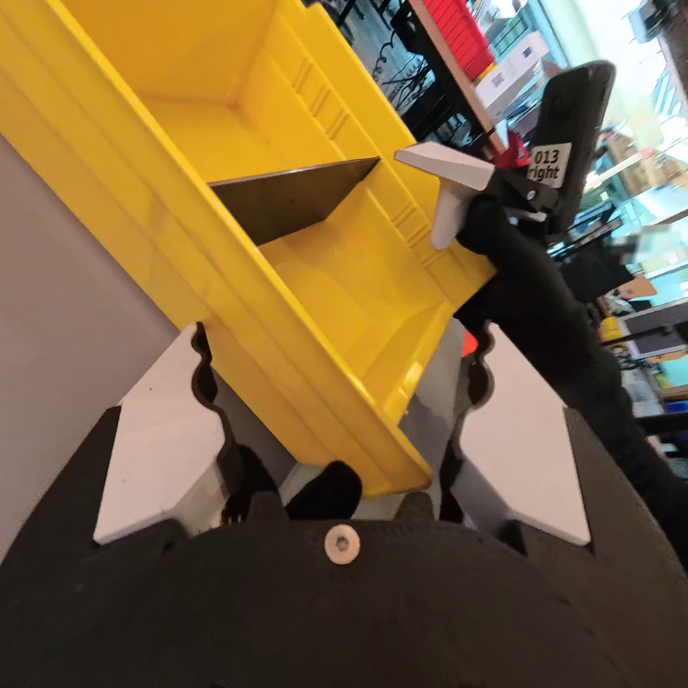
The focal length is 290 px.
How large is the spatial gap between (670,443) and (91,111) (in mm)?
4506

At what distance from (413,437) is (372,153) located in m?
0.25

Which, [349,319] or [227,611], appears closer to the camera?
[227,611]

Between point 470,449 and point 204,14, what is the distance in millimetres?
297

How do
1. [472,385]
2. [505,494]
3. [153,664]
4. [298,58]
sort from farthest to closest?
[298,58]
[472,385]
[505,494]
[153,664]

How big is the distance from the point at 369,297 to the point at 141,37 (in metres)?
0.23

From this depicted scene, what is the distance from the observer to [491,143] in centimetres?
126.4

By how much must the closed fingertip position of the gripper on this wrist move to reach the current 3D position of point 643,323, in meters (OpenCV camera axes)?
(1.563, -0.092, 1.357)

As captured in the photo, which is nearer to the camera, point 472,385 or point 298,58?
point 472,385

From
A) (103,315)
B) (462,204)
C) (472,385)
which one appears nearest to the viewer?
(472,385)

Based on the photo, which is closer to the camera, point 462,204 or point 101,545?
point 101,545

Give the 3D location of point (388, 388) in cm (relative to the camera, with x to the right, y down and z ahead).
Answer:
(2.7, 2.7, 17.4)

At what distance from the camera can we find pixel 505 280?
0.802 ft

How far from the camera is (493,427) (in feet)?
0.24

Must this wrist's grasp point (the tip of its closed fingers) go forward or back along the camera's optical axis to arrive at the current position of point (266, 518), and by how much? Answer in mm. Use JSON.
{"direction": "back", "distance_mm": 96}

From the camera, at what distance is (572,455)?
68mm

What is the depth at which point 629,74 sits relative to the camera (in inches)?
176.93

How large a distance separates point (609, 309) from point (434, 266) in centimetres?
333.4

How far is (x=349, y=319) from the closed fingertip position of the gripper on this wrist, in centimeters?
10.3

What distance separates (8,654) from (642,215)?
7317 mm

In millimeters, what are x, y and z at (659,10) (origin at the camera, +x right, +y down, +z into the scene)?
(4448, -4690, 4064)

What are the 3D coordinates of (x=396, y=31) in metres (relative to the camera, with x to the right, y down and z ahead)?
(0.223, -1.329, 1.227)

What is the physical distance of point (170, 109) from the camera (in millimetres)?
216

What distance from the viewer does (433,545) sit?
49mm

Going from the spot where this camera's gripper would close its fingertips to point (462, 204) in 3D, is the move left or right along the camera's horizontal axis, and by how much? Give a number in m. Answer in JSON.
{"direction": "right", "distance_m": 0.083}

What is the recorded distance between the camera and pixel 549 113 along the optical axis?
0.23m

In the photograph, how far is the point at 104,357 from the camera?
140 mm
